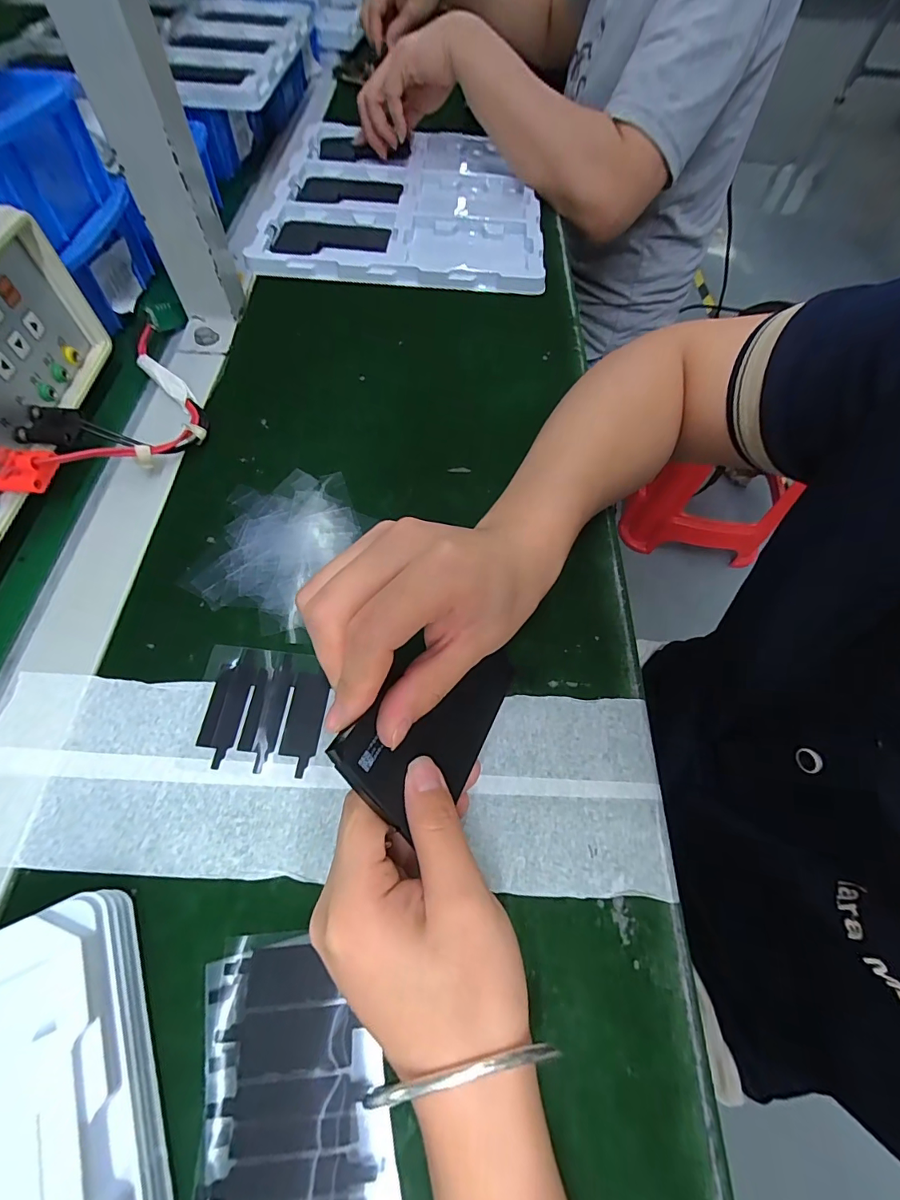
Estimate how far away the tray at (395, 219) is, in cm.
49.6
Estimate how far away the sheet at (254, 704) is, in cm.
24.0
